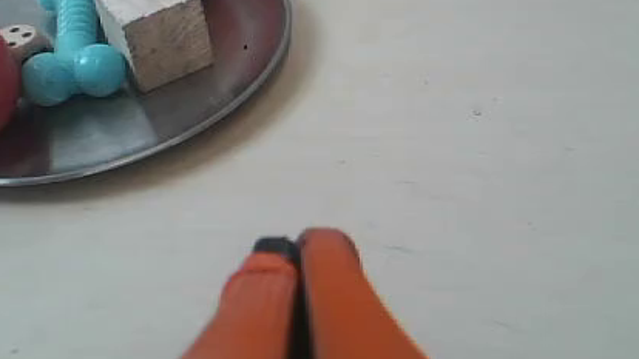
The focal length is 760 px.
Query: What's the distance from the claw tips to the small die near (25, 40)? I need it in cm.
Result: 37.1
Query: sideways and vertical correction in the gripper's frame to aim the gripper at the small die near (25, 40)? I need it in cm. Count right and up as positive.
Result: [-15.9, -5.8]
